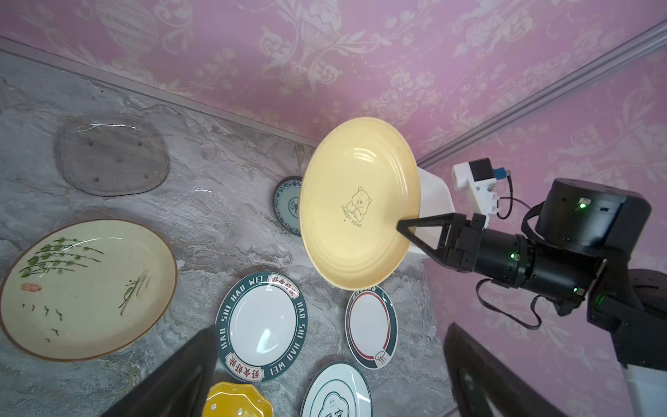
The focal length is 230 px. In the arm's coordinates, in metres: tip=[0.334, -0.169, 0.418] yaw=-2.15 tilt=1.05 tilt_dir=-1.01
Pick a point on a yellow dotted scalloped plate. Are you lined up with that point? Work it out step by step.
Yellow dotted scalloped plate: at (232, 398)
Spot straight below the gripper: (186, 328)
Gap right in the picture: about 0.088 m
Gap up in the picture: about -0.098 m
Picture right, in the arm's axes = (cos(yaw), sin(yaw)) = (cos(-2.15), sin(-2.15)) = (-0.547, -0.837)
Picture up, in the arm's axes = (-sin(yaw), cos(yaw)) = (0.837, -0.547)
Move = gap right * picture right + gap up * picture up = 0.088 * (-0.547, -0.837) + (-0.098) * (0.837, -0.547) = (-0.130, -0.020) m
Goal = tip + move = (0.334, -0.169) + (-0.130, -0.020) = (0.204, -0.189) m
Distance to move = sqrt((-0.130)^2 + (-0.020)^2) = 0.132 m
Lined up (within 0.02 m)? 0.132 >= 0.02, so no
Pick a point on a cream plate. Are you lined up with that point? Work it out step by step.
Cream plate: at (89, 287)
Spot straight below the gripper: (186, 328)
Gap right in the picture: about -0.137 m
Gap up in the picture: about 0.053 m
Picture right, in the arm's axes = (cos(yaw), sin(yaw)) = (cos(-2.15), sin(-2.15)) = (-0.547, -0.837)
Picture up, in the arm's axes = (-sin(yaw), cos(yaw)) = (0.837, -0.547)
Move = gap right * picture right + gap up * picture up = -0.137 * (-0.547, -0.837) + 0.053 * (0.837, -0.547) = (0.119, 0.086) m
Goal = tip + move = (0.334, -0.169) + (0.119, 0.086) = (0.453, -0.083) m
Distance to move = sqrt(0.119^2 + 0.086^2) = 0.147 m
Lined up (within 0.02 m)? 0.147 >= 0.02, so no
